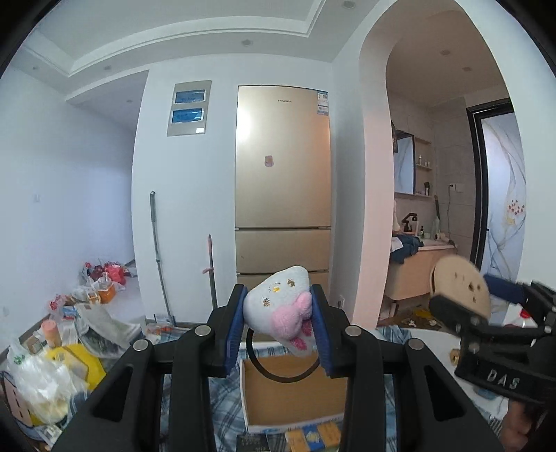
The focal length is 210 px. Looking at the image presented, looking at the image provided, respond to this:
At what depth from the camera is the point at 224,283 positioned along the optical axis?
66.33 inches

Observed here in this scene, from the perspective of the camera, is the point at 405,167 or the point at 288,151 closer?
the point at 288,151

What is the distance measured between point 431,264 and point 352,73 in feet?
5.360

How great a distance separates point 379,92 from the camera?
1.154 m

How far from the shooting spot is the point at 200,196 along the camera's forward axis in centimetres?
155.7

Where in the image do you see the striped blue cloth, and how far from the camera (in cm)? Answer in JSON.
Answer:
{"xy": [222, 403], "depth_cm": 30.9}

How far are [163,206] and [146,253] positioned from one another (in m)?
0.434

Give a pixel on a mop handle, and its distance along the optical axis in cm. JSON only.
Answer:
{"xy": [157, 254], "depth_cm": 156.0}

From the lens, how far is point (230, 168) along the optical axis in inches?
61.26

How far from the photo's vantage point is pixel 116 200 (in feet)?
8.788

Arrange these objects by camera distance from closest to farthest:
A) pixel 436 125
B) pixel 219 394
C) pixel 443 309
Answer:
pixel 443 309
pixel 219 394
pixel 436 125

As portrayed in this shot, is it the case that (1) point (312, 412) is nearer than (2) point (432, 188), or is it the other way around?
(1) point (312, 412)

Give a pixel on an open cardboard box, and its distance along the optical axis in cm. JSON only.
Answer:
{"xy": [288, 393], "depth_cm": 35.0}

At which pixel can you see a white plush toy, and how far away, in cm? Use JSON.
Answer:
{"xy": [278, 303], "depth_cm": 10.4}

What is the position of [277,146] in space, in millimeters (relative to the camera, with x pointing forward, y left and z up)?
(1074, 2, 472)

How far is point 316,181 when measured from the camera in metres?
1.131

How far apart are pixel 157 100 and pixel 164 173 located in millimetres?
694

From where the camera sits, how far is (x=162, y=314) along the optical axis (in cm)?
165.2

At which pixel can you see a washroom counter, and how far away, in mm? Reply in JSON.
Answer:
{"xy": [420, 268], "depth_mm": 1389}

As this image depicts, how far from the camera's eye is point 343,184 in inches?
61.38

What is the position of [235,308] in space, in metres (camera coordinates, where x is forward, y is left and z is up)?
(0.093, 0.020, -0.034)

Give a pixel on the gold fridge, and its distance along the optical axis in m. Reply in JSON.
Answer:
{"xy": [283, 181], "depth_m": 1.109}

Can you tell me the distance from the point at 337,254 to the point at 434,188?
1.349 m
